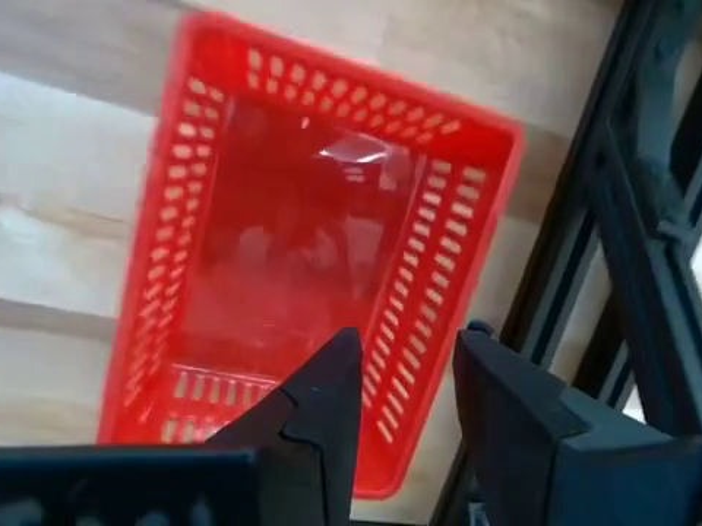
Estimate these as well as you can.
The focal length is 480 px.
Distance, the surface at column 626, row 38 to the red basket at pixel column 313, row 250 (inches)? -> About 6.9 inches, straight-line.
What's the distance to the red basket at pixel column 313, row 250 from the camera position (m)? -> Roughly 0.220 meters.
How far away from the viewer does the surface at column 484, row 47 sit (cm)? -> Roughly 21.0 centimeters.
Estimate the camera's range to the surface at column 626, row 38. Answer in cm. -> 21.5 centimeters, roughly.
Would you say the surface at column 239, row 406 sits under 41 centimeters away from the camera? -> yes
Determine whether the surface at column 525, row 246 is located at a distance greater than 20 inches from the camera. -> no
